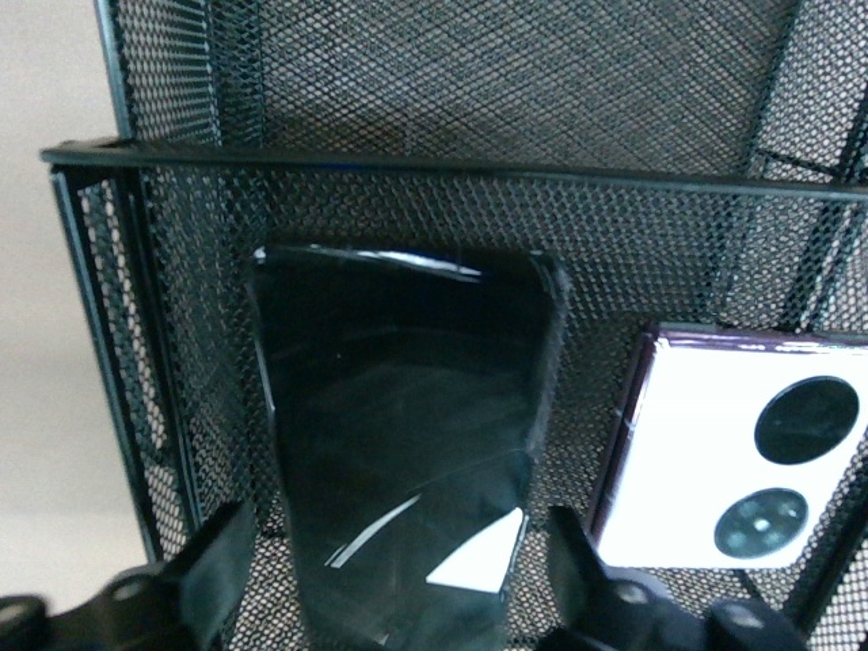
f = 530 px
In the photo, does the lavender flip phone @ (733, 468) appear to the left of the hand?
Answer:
no
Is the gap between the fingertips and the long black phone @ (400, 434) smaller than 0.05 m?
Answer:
yes
